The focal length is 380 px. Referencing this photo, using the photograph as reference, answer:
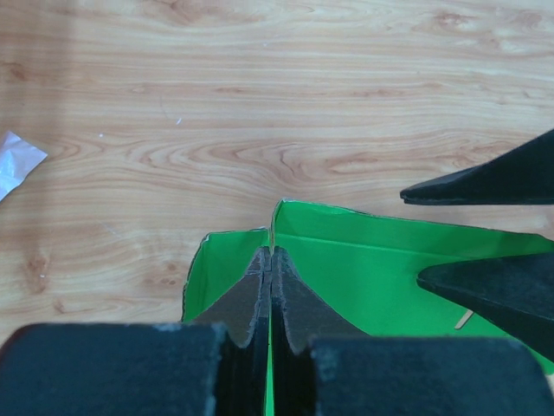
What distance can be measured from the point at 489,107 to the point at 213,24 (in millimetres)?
299

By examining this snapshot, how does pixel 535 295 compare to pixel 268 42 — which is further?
pixel 268 42

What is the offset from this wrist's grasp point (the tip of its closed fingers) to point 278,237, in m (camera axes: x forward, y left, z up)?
(0.013, -0.003, 0.006)

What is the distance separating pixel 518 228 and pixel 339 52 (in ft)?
0.799

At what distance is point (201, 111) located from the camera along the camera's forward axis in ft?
1.088

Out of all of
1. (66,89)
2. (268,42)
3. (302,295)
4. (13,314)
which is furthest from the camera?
(268,42)

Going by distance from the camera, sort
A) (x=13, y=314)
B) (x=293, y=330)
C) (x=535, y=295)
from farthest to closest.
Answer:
(x=13, y=314) → (x=535, y=295) → (x=293, y=330)

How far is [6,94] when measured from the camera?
1.001ft

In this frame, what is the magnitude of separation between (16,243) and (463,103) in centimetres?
42.3

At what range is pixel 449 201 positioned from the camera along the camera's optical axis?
146mm

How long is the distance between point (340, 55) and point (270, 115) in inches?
4.41

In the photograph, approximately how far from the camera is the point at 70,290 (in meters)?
0.255

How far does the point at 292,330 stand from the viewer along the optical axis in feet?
0.235

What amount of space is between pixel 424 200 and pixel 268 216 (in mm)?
164

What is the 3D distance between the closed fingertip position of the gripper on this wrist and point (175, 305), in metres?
0.143

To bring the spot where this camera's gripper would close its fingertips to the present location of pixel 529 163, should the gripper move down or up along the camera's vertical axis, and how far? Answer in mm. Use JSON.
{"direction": "up", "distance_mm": 33}

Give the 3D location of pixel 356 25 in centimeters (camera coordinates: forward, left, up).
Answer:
(41.1, -8.7, 20.0)

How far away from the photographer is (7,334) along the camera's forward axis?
0.238m

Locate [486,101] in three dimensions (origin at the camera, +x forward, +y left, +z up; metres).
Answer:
(0.398, -0.222, 0.113)

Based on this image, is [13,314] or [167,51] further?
[167,51]

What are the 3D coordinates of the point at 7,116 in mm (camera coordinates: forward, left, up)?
(298, 218, 74)

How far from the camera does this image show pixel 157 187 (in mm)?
296

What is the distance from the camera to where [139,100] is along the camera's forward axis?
0.325 m

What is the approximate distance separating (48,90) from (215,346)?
1.167 ft

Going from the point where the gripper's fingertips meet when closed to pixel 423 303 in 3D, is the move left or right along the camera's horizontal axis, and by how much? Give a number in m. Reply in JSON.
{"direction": "right", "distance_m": 0.075}

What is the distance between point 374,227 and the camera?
16.3cm

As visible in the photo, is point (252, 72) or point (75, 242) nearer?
point (75, 242)
